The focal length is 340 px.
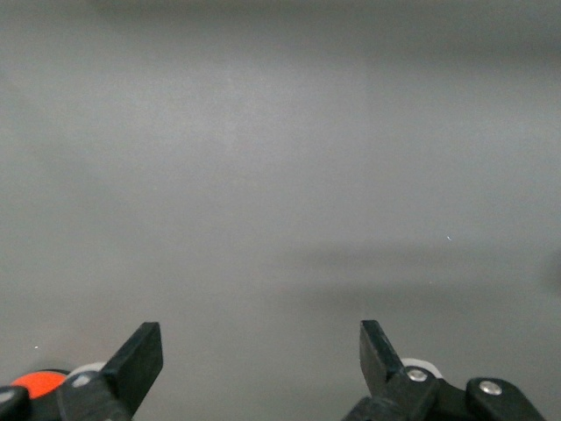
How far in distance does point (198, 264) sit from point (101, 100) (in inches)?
11.88

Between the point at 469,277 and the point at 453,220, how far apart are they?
0.099 m

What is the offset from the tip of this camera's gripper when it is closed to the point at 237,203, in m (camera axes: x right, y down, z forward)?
(-0.062, -0.079, 0.382)

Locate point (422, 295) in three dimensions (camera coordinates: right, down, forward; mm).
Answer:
(228, 133, 556)

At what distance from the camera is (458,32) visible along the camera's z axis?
501mm

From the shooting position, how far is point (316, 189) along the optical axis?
0.538 metres

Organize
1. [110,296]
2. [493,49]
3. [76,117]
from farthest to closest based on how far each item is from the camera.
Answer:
[110,296], [76,117], [493,49]

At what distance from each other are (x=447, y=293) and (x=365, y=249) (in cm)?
15.6

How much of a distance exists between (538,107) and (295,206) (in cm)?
39.8

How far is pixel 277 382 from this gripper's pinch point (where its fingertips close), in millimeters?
480

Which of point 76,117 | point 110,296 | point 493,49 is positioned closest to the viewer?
point 493,49

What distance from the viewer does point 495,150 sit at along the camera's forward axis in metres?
0.522

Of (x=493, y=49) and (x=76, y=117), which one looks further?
(x=76, y=117)

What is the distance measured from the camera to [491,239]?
0.541 m

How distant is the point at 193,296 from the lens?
0.570 metres

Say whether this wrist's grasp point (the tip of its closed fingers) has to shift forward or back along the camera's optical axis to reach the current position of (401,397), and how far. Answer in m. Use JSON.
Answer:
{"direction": "back", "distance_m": 0.070}

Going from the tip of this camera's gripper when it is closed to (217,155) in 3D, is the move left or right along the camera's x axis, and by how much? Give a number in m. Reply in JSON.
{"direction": "left", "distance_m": 0.093}

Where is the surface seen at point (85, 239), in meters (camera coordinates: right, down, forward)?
(-0.330, 0.041, 0.562)

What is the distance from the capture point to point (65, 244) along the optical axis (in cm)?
56.5

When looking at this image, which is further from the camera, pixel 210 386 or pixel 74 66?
pixel 210 386

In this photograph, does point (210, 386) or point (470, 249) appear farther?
point (210, 386)

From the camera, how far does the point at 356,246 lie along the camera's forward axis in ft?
1.801

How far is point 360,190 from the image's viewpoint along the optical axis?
53.6cm

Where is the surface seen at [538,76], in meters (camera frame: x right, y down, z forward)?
(0.383, -0.206, 0.505)

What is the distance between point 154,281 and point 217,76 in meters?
0.347

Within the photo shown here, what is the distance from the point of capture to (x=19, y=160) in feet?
1.796

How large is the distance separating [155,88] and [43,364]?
0.520 meters
